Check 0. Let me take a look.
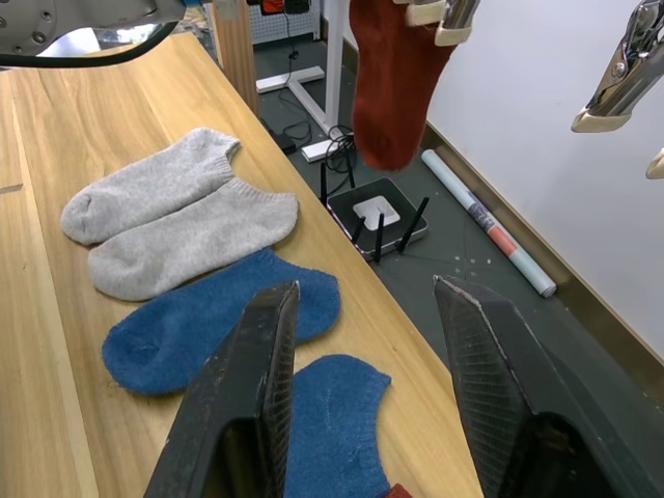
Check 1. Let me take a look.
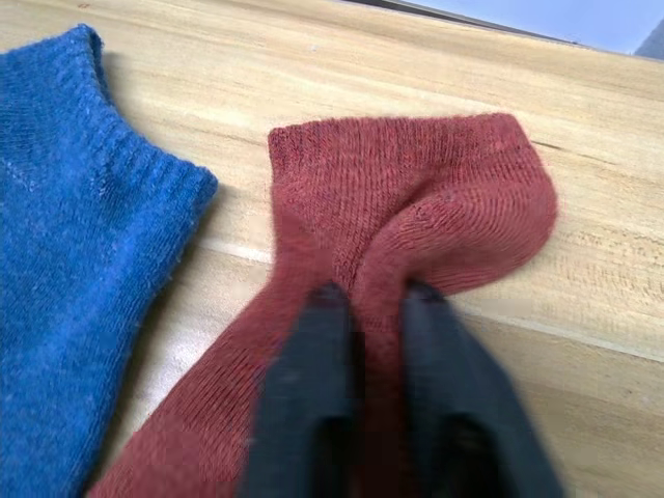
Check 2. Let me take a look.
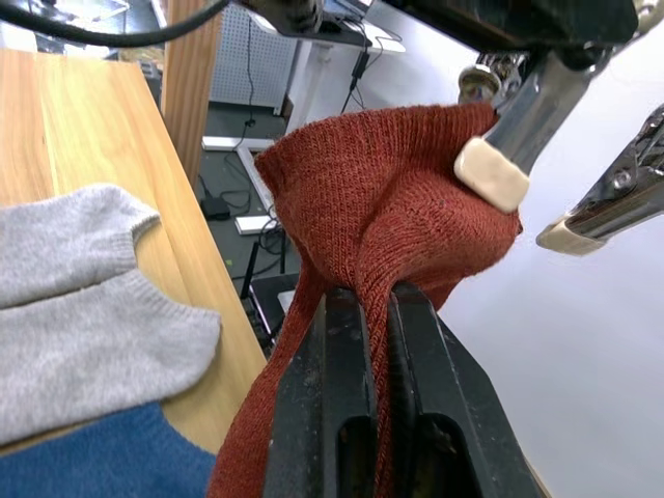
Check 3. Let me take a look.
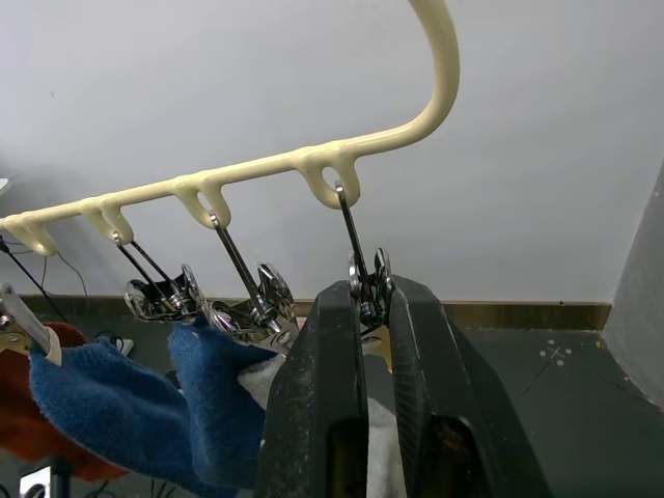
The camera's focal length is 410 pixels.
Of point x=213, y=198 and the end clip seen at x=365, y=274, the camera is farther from point x=213, y=198.
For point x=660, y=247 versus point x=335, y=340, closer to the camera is point x=335, y=340.
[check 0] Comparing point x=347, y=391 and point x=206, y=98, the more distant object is point x=206, y=98.
